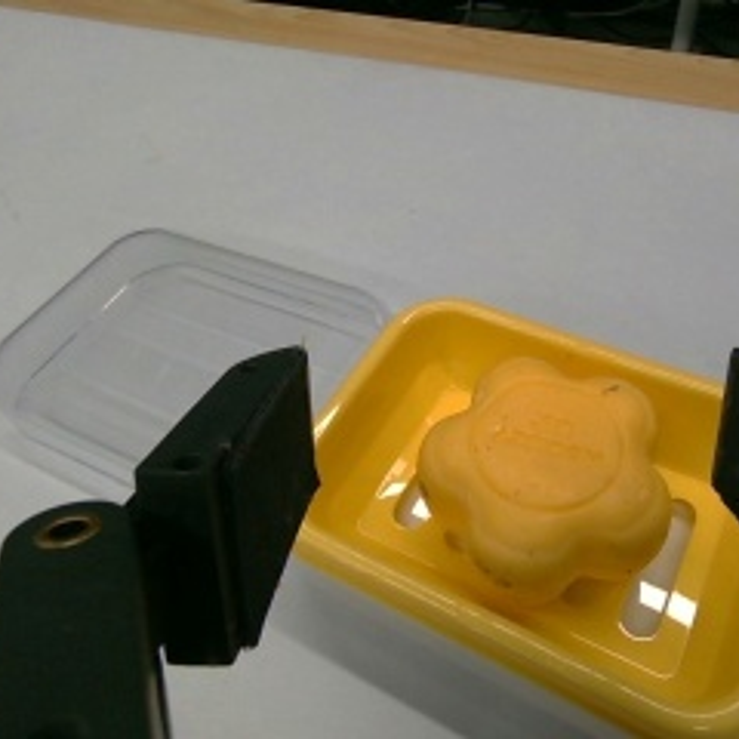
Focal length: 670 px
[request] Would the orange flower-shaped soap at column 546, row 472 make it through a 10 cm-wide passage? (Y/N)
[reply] Y.
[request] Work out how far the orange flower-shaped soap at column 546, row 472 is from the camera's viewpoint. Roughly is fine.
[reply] Close to 16 cm.
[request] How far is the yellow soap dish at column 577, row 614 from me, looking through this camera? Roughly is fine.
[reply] Approximately 18 cm.
